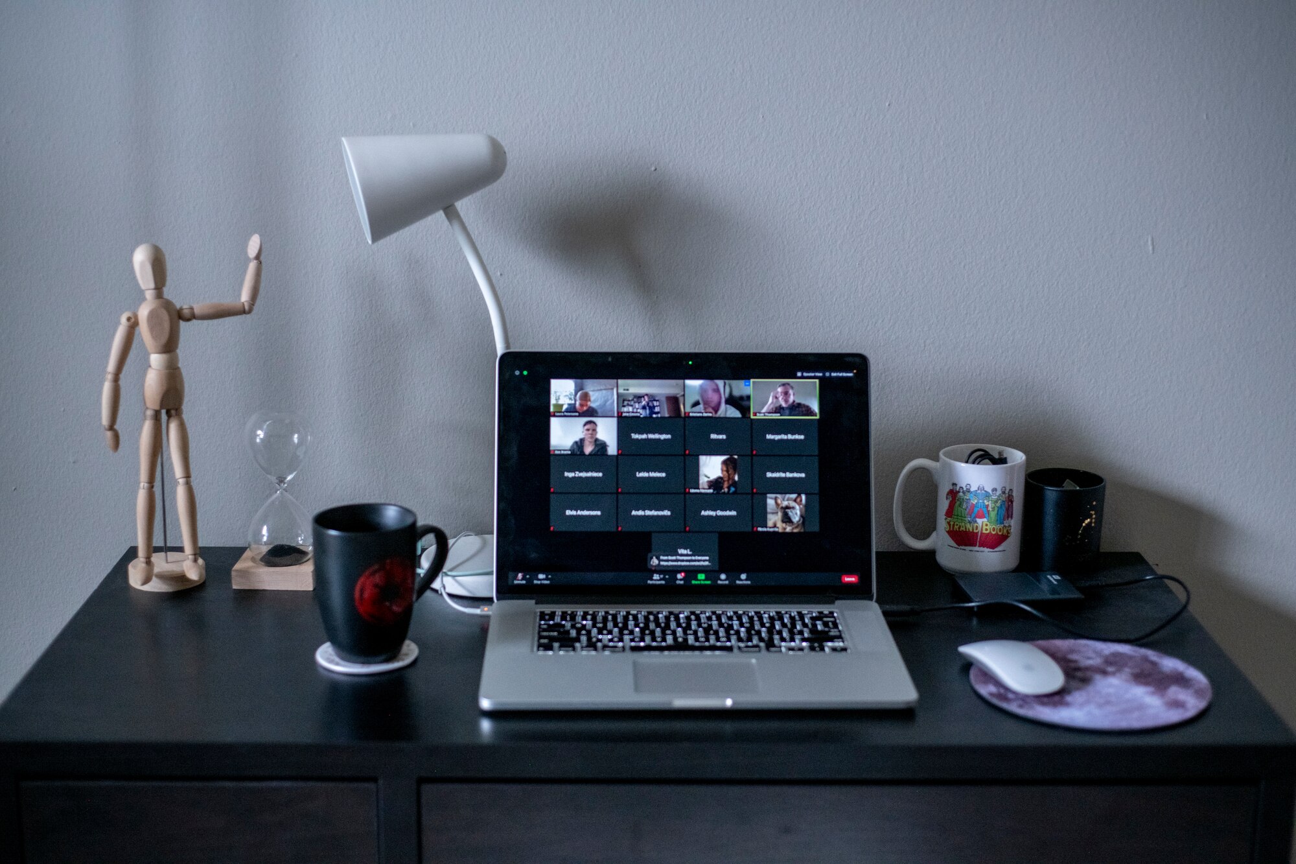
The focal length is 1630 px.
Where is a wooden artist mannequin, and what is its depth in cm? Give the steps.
Position in the image: (170, 402)
Endpoints: (154, 589), (159, 249)
Size in the image = √((159 - 154)² + (589 - 249)²) = 340 px
Real size ≈ 32.7 cm
Depth = focal length · real size / size in the image = 1630 · 32.7 / 340 = 156.8 cm
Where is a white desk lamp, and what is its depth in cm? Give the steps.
Position in the image: (408, 201)
Endpoints: (416, 135), (490, 594)
Size in the image = √((490 - 416)² + (594 - 135)²) = 465 px
Real size ≈ 43.5 cm
Depth = focal length · real size / size in the image = 1630 · 43.5 / 465 = 152.5 cm
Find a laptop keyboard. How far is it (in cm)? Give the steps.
Position in the image: (688, 632)
Endpoints: (538, 632), (838, 632)
Size in the image = 838 - 538 = 300 px
Real size ≈ 27.1 cm
Depth = focal length · real size / size in the image = 1630 · 27.1 / 300 = 147.2 cm
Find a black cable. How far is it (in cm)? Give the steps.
Position in the image: (1055, 620)
Endpoints: (884, 612), (1187, 607)
Size in the image = √((1187 - 884)² + (612 - 607)²) = 303 px
Real size ≈ 28.7 cm
Depth = focal length · real size / size in the image = 1630 · 28.7 / 303 = 154.4 cm
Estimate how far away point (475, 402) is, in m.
1.719
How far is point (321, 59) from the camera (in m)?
1.644
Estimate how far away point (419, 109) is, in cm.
165.0
